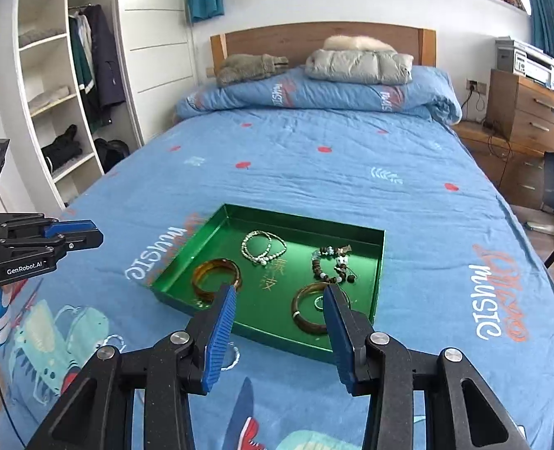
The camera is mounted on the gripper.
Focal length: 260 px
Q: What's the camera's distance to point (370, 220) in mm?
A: 459
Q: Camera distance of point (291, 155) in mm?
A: 722
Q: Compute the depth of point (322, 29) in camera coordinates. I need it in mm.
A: 1268
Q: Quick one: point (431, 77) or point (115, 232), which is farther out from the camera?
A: point (431, 77)
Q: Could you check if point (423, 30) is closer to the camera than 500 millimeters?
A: No
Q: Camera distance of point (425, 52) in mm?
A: 1120
